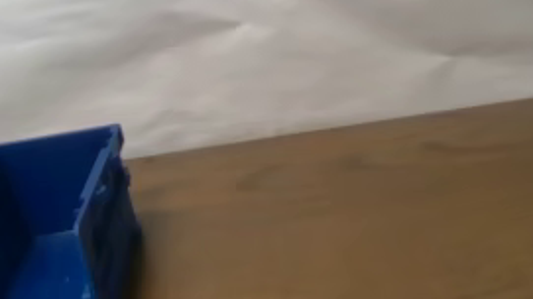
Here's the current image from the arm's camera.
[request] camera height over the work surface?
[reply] 0.244 metres
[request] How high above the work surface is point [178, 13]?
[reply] 0.130 metres
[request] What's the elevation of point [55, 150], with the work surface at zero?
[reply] 0.071 metres
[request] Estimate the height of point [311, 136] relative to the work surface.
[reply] 0.000 metres
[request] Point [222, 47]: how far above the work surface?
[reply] 0.095 metres
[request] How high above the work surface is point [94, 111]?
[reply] 0.056 metres
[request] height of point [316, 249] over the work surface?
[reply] 0.000 metres
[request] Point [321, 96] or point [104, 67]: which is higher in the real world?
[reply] point [104, 67]
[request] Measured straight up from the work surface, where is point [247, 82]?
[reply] 0.061 metres
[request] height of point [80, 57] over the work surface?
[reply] 0.106 metres
